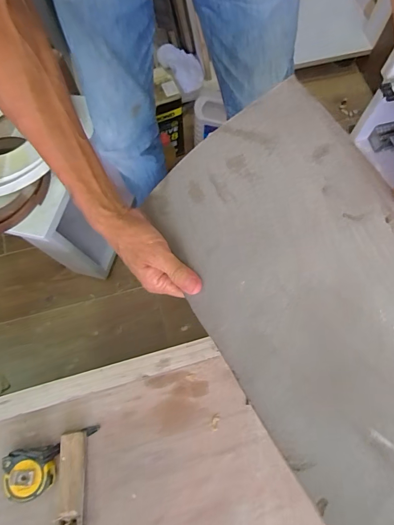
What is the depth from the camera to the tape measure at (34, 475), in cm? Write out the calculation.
Edges: (30, 447), (30, 500)
Real size across the view ~ 7.9 cm
Size in the image = 500 - 447 = 53 px
Focal length ~ 350 px
Depth = focal length * real size / size in the image = 350 * 7.9 / 53 = 52.2 cm
